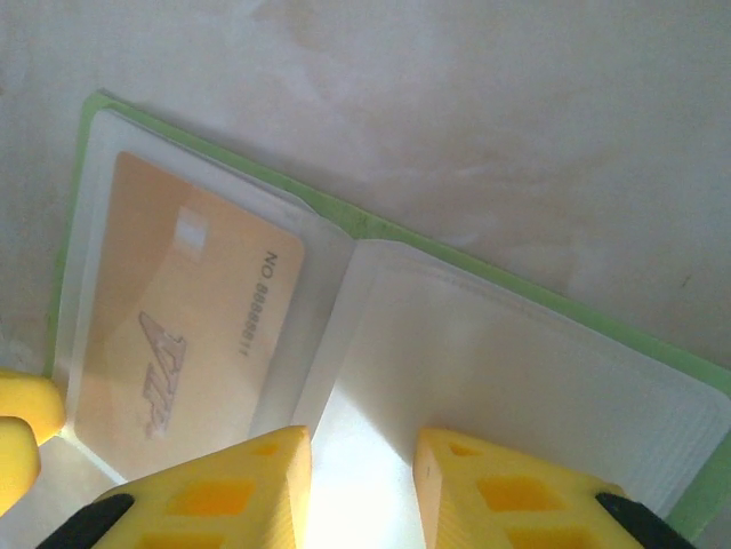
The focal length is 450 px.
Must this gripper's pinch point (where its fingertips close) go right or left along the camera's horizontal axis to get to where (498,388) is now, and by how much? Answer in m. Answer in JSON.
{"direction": "right", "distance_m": 0.025}

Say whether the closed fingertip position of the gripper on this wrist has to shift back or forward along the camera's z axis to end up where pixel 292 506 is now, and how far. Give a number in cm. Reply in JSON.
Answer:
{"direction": "back", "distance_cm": 2.1}

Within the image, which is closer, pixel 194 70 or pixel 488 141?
pixel 488 141

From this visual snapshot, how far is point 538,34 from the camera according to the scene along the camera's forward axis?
74 mm

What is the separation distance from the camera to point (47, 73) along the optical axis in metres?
0.119

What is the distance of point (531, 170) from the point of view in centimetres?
7.8

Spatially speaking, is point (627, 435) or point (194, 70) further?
point (194, 70)

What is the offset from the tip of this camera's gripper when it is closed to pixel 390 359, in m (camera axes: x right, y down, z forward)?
(0.004, -0.019, 0.000)

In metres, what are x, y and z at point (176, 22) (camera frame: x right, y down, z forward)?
(-0.043, -0.058, 0.100)

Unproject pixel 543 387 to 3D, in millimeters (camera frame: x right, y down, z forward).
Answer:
(33, 20, 83)

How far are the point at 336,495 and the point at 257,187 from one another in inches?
2.85

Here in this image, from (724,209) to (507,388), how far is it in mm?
45

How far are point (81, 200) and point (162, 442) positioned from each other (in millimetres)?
70

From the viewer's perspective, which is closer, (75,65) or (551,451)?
(551,451)

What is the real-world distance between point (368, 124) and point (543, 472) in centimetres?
6.9

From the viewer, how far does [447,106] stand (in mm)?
82

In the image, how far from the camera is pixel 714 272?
0.070m

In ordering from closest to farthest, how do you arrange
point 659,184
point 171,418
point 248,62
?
1. point 659,184
2. point 248,62
3. point 171,418

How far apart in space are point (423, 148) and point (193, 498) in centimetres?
7.1

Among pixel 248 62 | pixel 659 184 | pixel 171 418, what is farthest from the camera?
pixel 171 418

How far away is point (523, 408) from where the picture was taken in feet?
0.278

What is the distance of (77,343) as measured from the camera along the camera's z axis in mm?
133

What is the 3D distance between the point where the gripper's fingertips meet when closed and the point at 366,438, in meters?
0.004

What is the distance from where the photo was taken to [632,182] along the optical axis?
0.073 m

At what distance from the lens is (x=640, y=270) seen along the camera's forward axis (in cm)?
7.4

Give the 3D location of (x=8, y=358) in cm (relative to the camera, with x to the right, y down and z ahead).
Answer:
(-11.8, 2.6, 14.7)
